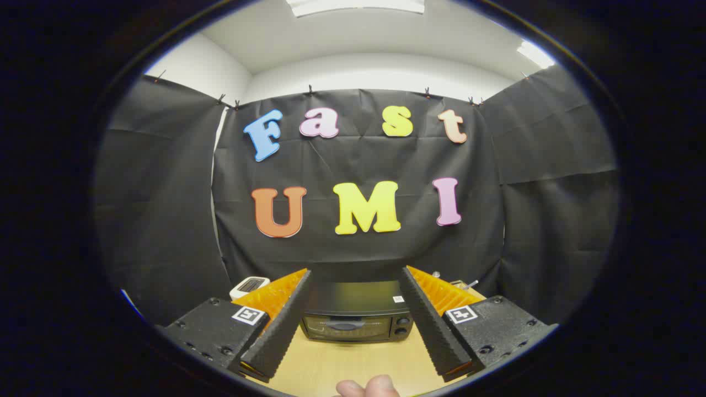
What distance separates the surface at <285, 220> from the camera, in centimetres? 89.4 centimetres.
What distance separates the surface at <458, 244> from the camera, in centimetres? 92.2 centimetres.
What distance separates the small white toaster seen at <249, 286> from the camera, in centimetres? 55.9 centimetres.
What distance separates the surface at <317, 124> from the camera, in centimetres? 100.1 centimetres.
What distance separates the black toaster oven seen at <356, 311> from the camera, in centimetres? 43.7 centimetres.
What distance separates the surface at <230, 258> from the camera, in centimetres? 80.7 centimetres.
